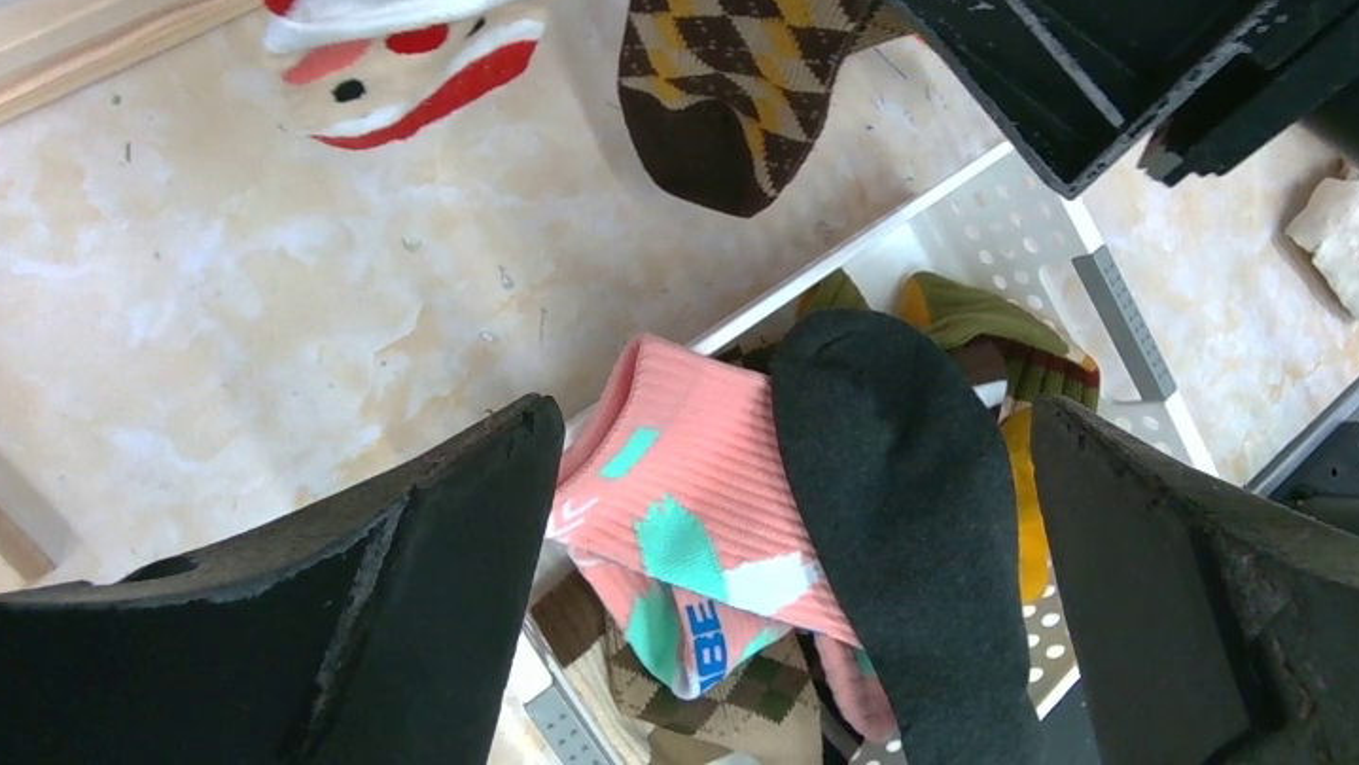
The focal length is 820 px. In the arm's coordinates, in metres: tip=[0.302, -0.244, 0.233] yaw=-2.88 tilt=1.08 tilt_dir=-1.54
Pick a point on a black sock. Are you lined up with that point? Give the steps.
Black sock: at (894, 453)
Where the gripper would land if it went straight down: (643, 428)
Error right in the image ~ 0.102 m
Error up in the image ~ -0.008 m
Image right, in the arm's axes = (cos(yaw), sin(yaw)) = (cos(-2.88), sin(-2.88)) = (-0.966, -0.259)
Image up, in the arm's axes = (-sin(yaw), cos(yaw)) = (0.259, -0.966)
Move = error right * image right + error up * image up = 0.102 * (-0.966, -0.259) + (-0.008) * (0.259, -0.966) = (-0.101, -0.019) m
Goal = tip + move = (0.302, -0.244) + (-0.101, -0.019) = (0.201, -0.263) m
Distance to move = sqrt((-0.101)**2 + (-0.019)**2) = 0.103 m
Lined up (within 0.02 m)? 0.103 >= 0.02, so no
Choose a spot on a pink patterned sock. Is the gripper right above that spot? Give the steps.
Pink patterned sock: at (676, 519)
Where the gripper would land if it went straight down: (643, 428)
Error right in the image ~ 0.020 m
Error up in the image ~ -0.031 m
Image right, in the arm's axes = (cos(yaw), sin(yaw)) = (cos(-2.88), sin(-2.88)) = (-0.966, -0.259)
Image up, in the arm's axes = (-sin(yaw), cos(yaw)) = (0.259, -0.966)
Move = error right * image right + error up * image up = 0.020 * (-0.966, -0.259) + (-0.031) * (0.259, -0.966) = (-0.027, 0.025) m
Goal = tip + move = (0.302, -0.244) + (-0.027, 0.025) = (0.275, -0.219) m
Distance to move = sqrt((-0.027)**2 + 0.025**2) = 0.037 m
Lined up (within 0.02 m)? 0.037 >= 0.02, so no
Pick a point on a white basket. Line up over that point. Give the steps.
White basket: at (988, 230)
Where the gripper would land if it went straight down: (643, 428)
Error right in the image ~ 0.183 m
Error up in the image ~ 0.101 m
Image right, in the arm's axes = (cos(yaw), sin(yaw)) = (cos(-2.88), sin(-2.88)) = (-0.966, -0.259)
Image up, in the arm's axes = (-sin(yaw), cos(yaw)) = (0.259, -0.966)
Move = error right * image right + error up * image up = 0.183 * (-0.966, -0.259) + 0.101 * (0.259, -0.966) = (-0.151, -0.145) m
Goal = tip + move = (0.302, -0.244) + (-0.151, -0.145) = (0.151, -0.389) m
Distance to move = sqrt((-0.151)**2 + (-0.145)**2) = 0.209 m
Lined up before moving (within 0.02 m)? 0.209 >= 0.02, so no
